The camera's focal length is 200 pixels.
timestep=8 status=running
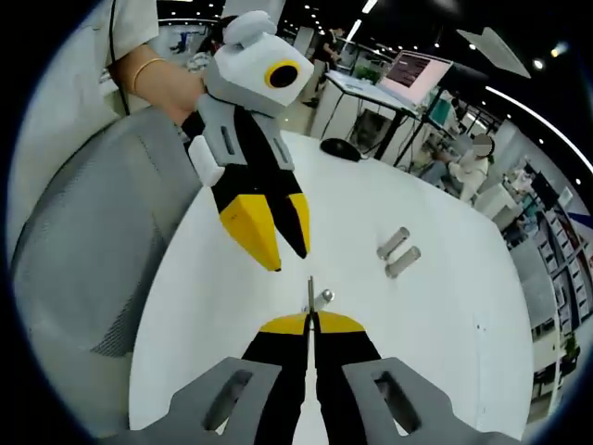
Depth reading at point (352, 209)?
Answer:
Approximately 0.360 m
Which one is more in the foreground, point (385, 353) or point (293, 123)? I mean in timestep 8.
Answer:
Point (385, 353)
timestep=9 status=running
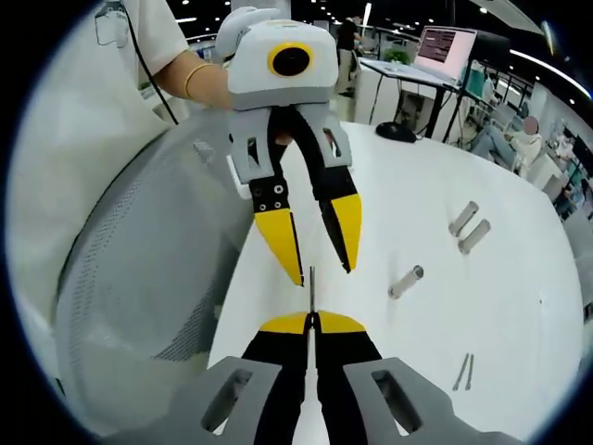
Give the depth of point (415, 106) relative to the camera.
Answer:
Approximately 1.793 m
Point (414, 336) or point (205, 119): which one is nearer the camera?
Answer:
Point (414, 336)
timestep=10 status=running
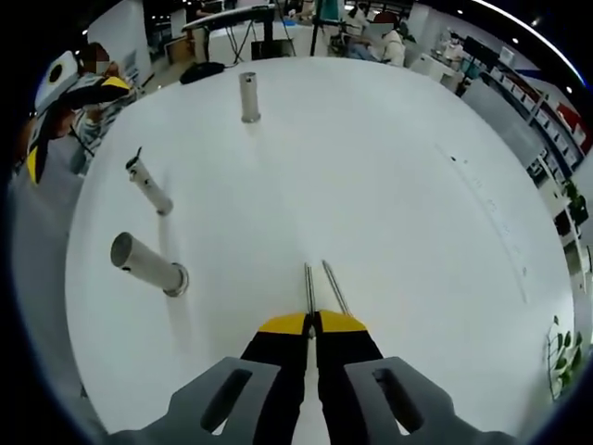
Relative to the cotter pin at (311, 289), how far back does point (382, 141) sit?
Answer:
Approximately 0.091 m
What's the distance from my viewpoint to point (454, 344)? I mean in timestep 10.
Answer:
Approximately 0.112 m
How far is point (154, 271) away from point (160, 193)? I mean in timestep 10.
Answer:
Approximately 0.078 m
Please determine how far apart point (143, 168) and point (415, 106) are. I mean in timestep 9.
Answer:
Approximately 2.616 m
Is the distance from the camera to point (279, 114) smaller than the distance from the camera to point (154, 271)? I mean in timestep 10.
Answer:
No
